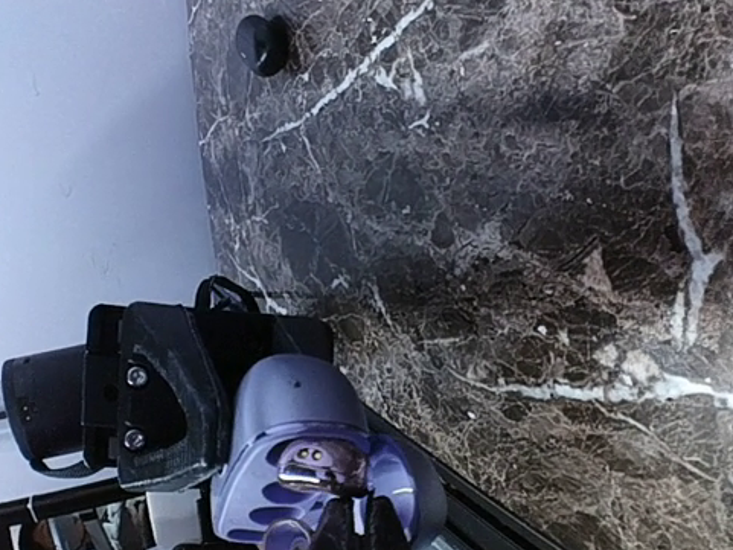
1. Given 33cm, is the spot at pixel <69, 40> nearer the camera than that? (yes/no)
no
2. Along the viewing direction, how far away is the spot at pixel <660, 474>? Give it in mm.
About 150mm from the camera.
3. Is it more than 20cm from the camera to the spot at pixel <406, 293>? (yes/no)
yes
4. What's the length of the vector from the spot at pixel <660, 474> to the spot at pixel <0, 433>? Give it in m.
I get 0.351m.
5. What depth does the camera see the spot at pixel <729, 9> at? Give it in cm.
10.0cm from the camera.
